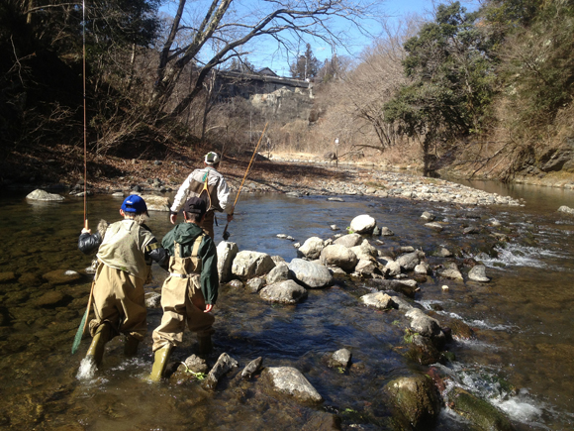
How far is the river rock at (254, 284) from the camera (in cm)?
572.7
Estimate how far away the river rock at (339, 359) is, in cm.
387.2
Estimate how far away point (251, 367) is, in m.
3.513
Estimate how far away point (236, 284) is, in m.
5.809
